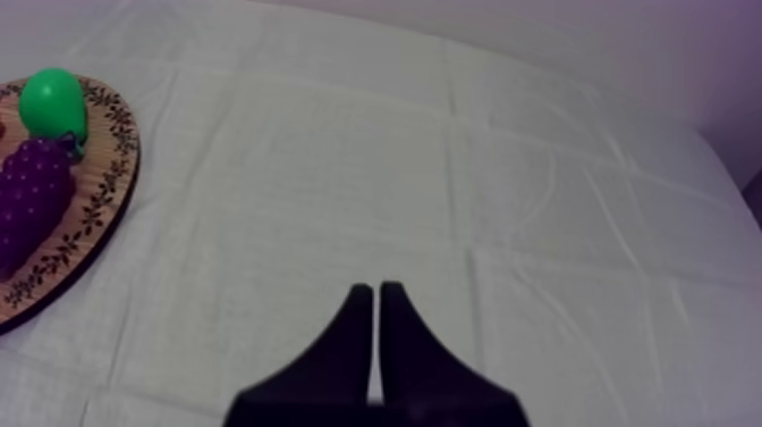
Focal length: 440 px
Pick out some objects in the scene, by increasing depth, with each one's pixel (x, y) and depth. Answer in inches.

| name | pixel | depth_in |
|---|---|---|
| purple grape bunch | [37, 185] | 9.6 |
| green toy pear | [51, 105] | 11.4 |
| round wooden plate | [106, 178] | 12.0 |
| white tablecloth | [580, 248] | 15.3 |

